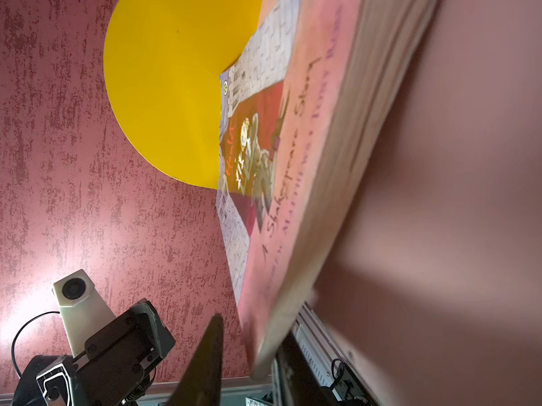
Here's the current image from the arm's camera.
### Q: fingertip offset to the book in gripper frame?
right: 0.8 inches, up: 3.3 inches, forward: 0.3 inches

